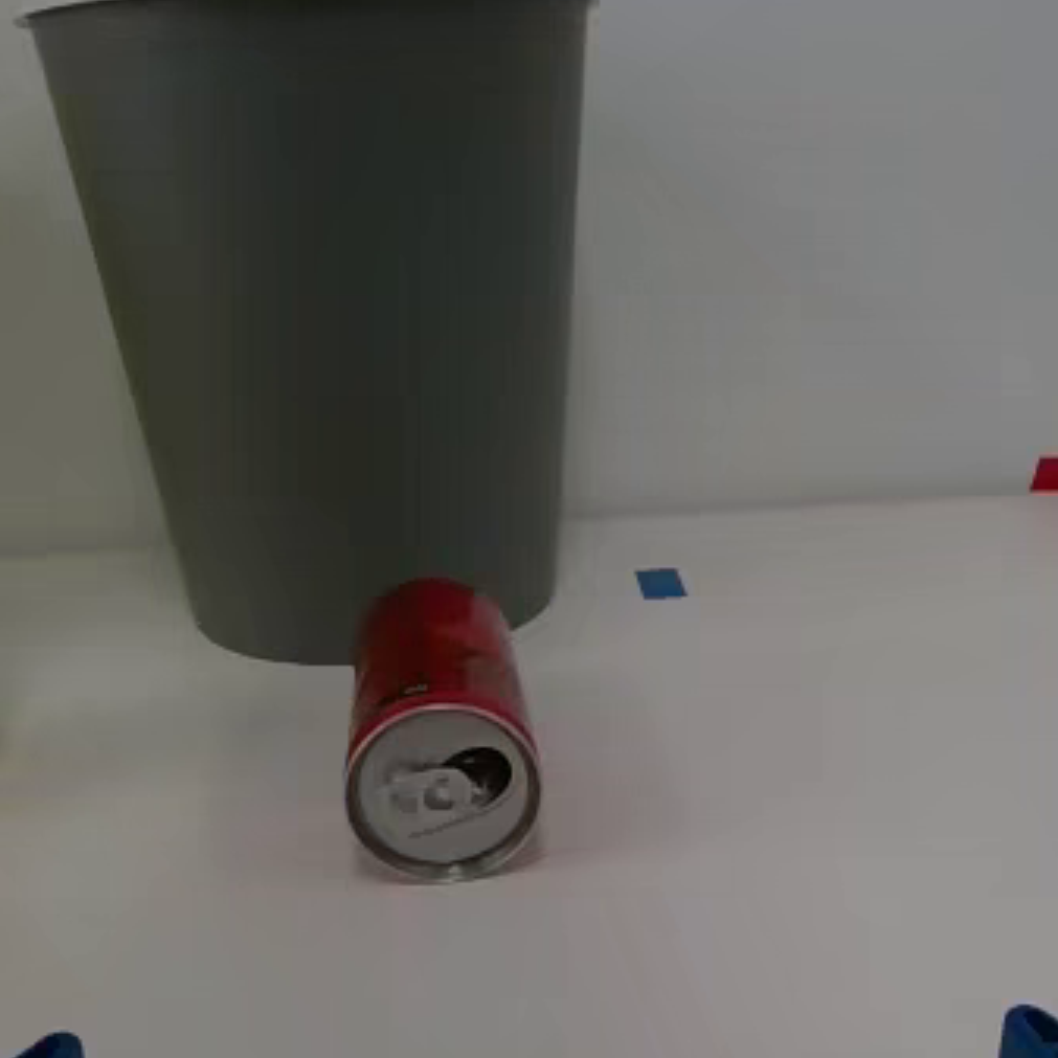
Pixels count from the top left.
Planning a pinch grasp: is the red can narrower than the 2.5 inches finger gap? Yes
